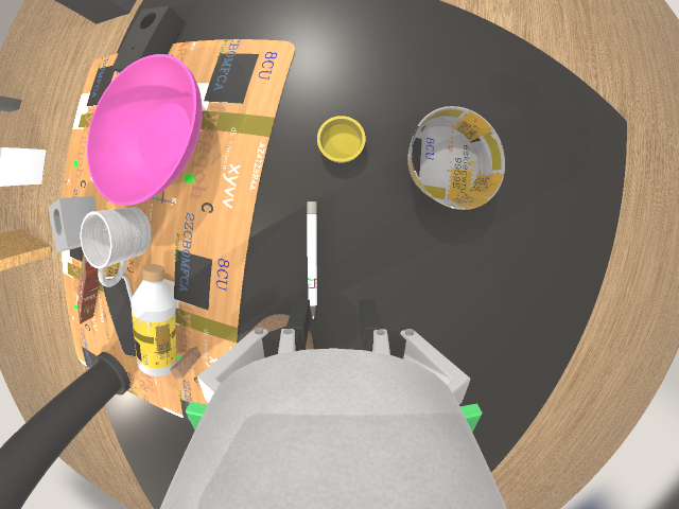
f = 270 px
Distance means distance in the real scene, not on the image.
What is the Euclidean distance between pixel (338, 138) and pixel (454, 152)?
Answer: 14 cm
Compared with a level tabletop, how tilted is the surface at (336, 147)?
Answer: 0 deg
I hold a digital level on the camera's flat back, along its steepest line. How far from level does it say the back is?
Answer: 11 deg
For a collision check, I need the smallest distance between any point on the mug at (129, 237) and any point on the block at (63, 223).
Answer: 5 cm
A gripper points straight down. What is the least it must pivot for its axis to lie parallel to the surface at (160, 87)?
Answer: 45 deg
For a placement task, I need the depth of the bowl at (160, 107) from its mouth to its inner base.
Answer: 6 cm
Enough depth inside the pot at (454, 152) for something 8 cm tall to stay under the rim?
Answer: No
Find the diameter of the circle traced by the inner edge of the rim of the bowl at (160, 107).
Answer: 18 cm
